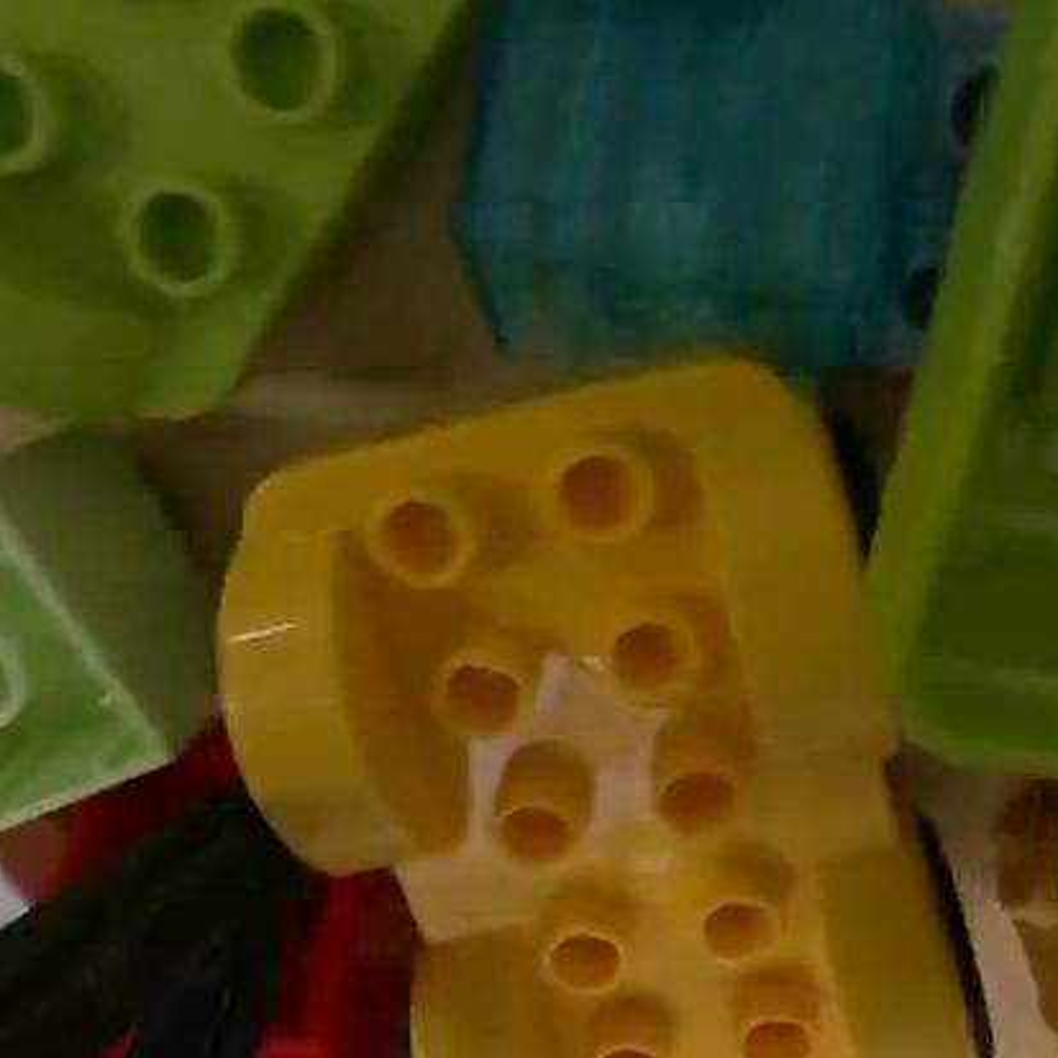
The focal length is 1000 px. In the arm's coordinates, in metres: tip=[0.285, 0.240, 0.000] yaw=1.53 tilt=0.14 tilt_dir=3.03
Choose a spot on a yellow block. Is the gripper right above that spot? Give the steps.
Yellow block: pixel (595, 677)
Where the gripper would land: (682, 820)
Error right in the picture ~ -0.007 m
Error up in the picture ~ 0.021 m
Picture right, in the arm's axes = (cos(yaw), sin(yaw)) = (cos(1.53), sin(1.53)) = (0.041, 0.999)
Picture up, in the arm's axes = (-sin(yaw), cos(yaw)) = (-0.999, 0.041)
Move = error right * picture right + error up * picture up = -0.007 * (0.041, 0.999) + 0.021 * (-0.999, 0.041) = (-0.021, -0.006) m
Target = tip + move = (0.285, 0.240) + (-0.021, -0.006) = (0.264, 0.234) m
Distance to move = sqrt((-0.021)**2 + (-0.006)**2) = 0.022 m
Lined up (within 0.02 m)? 0.022 >= 0.02, so no
